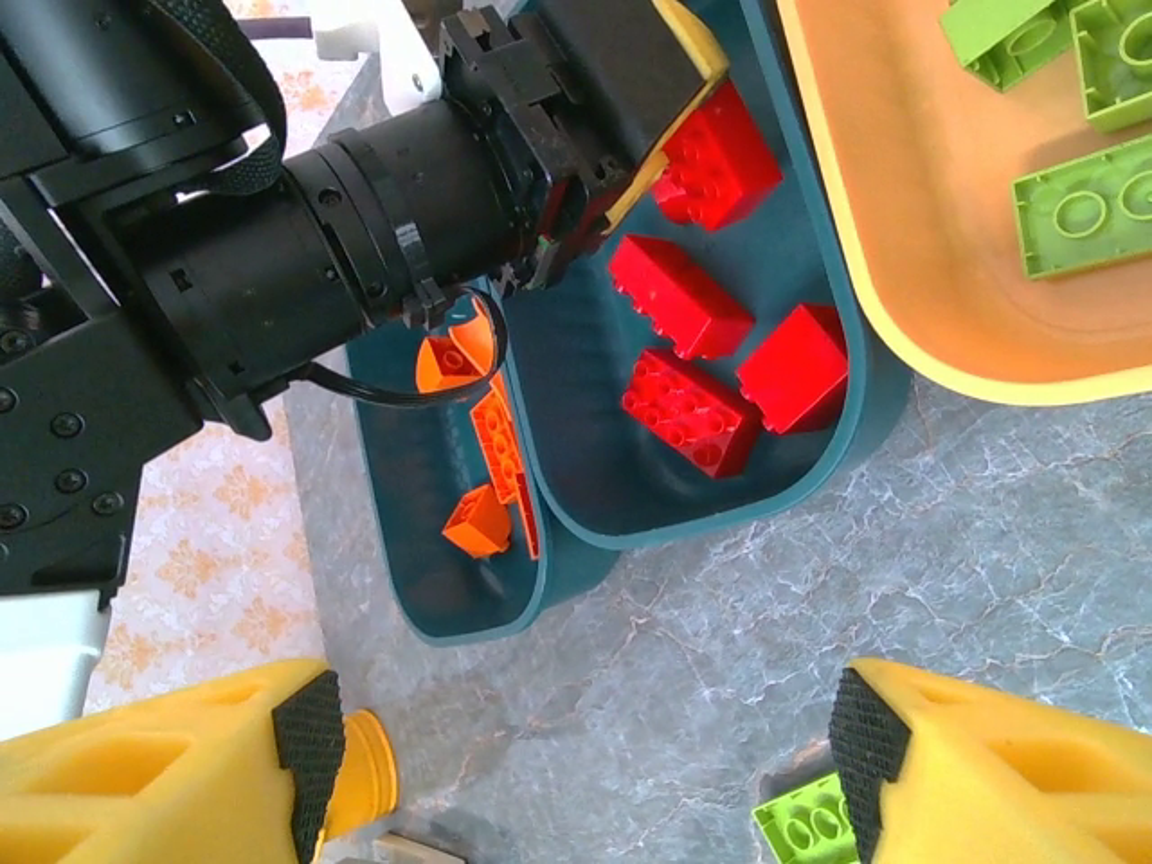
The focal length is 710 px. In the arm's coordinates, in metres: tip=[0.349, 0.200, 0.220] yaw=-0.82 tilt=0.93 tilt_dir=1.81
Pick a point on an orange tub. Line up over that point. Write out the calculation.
Orange tub: pixel (922, 148)
Going straight down, the gripper lands at: (1065, 512)
Error right in the picture: about -0.042 m
Error up in the picture: about 0.123 m
Picture right, in the arm's axes = (cos(yaw), sin(yaw)) = (cos(-0.82), sin(-0.82)) = (0.682, -0.731)
Picture up, in the arm's axes = (-sin(yaw), cos(yaw)) = (0.731, 0.682)
Move = error right * picture right + error up * picture up = -0.042 * (0.682, -0.731) + 0.123 * (0.731, 0.682) = (0.061, 0.115) m
Target = tip + move = (0.349, 0.200) + (0.061, 0.115) = (0.410, 0.315) m
Length of the move = sqrt(0.061^2 + 0.115^2) = 0.130 m
Lined up to begin with (within 0.02 m)? 0.130 >= 0.02, so no
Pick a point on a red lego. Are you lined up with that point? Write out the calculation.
Red lego: pixel (690, 310)
Going straight down, the gripper lands at: (1065, 512)
Error right in the picture: about -0.126 m
Error up in the picture: about 0.072 m
Picture right, in the arm's axes = (cos(yaw), sin(yaw)) = (cos(-0.82), sin(-0.82)) = (0.682, -0.731)
Picture up, in the arm's axes = (-sin(yaw), cos(yaw)) = (0.731, 0.682)
Move = error right * picture right + error up * picture up = -0.126 * (0.682, -0.731) + 0.072 * (0.731, 0.682) = (-0.033, 0.141) m
Target = tip + move = (0.349, 0.200) + (-0.033, 0.141) = (0.316, 0.341) m
Length of the move = sqrt((-0.033)^2 + 0.141^2) = 0.145 m
Lined up (within 0.02 m)? 0.145 >= 0.02, so no
